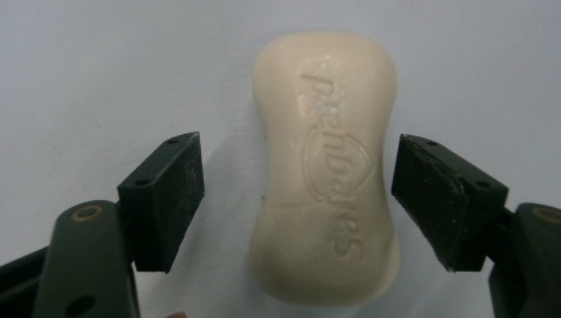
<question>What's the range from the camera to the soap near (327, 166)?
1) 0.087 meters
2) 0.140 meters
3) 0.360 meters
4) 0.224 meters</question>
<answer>1) 0.087 meters</answer>
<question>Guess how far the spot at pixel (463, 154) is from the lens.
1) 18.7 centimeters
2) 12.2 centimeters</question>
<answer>2) 12.2 centimeters</answer>
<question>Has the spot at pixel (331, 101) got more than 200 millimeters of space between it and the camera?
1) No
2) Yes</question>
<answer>1) No</answer>
